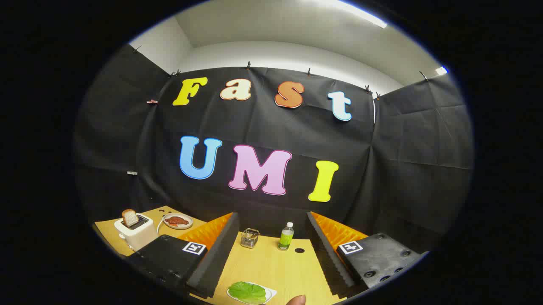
Question: the round plate at 178,221 further than 10 in from cam
(yes/no)
Answer: Yes.

Question: Let me know the depth of the spot at 256,60. Give it in inches.
Answer: In camera coordinates, the spot at 256,60 has a depth of 39.6 in.

Question: Estimate the distance that separates the green drink bottle at 286,236 and the round plate at 178,221. Give it in inches.
Answer: The green drink bottle at 286,236 and the round plate at 178,221 are 25.5 in apart.

